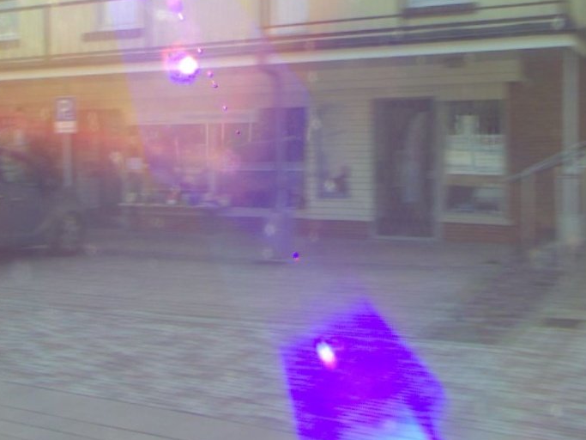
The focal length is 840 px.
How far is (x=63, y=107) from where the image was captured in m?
13.9

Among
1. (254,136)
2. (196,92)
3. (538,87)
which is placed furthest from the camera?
(254,136)

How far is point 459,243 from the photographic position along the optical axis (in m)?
13.5

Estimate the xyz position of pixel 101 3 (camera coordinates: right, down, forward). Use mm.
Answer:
(-3746, -4064, 16033)

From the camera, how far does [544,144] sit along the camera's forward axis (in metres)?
12.8

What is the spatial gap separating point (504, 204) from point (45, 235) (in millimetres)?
6844

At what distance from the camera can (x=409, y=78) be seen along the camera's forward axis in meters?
13.0

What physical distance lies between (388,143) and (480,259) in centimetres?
283

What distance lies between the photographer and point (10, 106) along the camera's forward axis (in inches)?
660

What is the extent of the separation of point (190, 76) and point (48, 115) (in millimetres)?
3962

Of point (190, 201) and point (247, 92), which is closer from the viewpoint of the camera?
point (247, 92)

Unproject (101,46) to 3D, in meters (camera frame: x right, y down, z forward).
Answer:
(-3.69, -3.20, 15.84)

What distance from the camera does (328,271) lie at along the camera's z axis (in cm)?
1097

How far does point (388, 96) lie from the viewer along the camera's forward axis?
13672 mm

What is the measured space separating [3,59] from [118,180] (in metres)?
4.51

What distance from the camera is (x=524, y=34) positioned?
10.3 metres

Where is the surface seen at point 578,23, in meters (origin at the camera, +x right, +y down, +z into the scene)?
(3.87, -2.58, 11.57)

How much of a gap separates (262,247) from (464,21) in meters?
4.63

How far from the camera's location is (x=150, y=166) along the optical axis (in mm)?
19043

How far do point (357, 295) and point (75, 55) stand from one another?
967cm

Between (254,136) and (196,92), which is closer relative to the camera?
(196,92)

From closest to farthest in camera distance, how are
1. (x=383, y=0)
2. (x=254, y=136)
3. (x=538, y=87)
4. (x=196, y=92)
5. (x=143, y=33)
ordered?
(x=538, y=87), (x=383, y=0), (x=196, y=92), (x=143, y=33), (x=254, y=136)

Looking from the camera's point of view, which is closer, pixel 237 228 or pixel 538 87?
pixel 538 87
